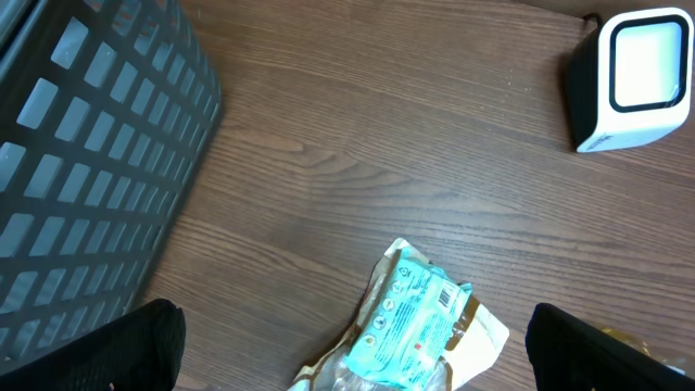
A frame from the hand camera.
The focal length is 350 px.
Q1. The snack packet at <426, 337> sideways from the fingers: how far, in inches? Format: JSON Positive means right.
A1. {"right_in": 2.9}

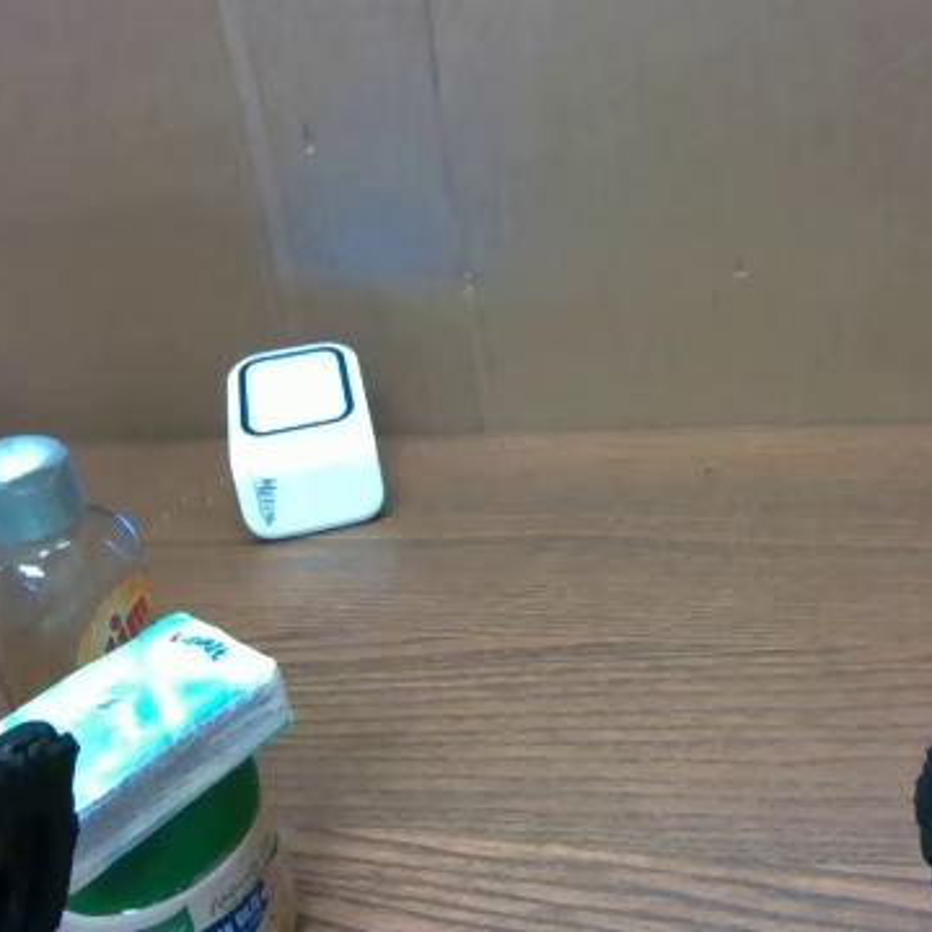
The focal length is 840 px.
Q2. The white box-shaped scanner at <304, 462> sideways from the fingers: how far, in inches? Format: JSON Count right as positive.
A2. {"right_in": -5.3}

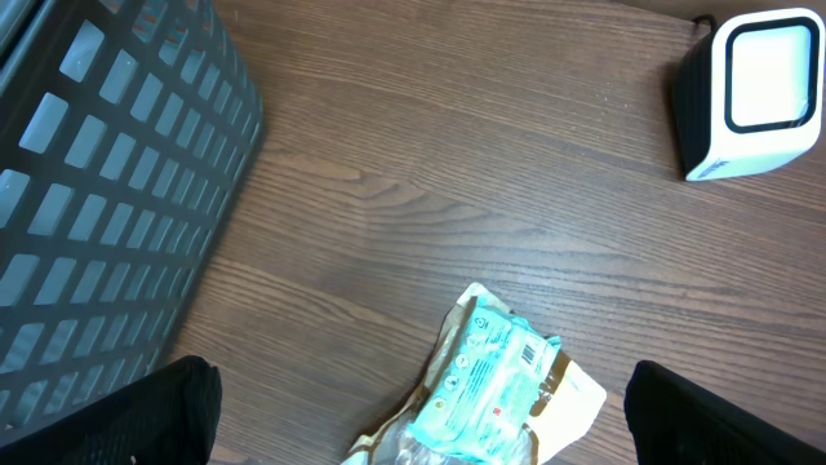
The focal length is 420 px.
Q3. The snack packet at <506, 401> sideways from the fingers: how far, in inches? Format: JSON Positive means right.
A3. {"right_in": 2.9}

